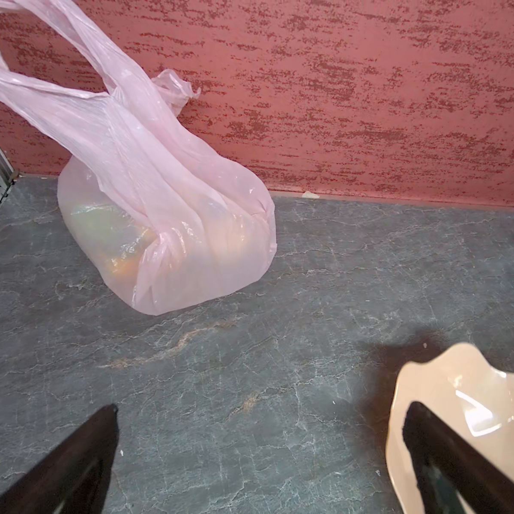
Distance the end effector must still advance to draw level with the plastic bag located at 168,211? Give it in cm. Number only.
23.1
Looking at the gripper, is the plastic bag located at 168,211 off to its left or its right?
left
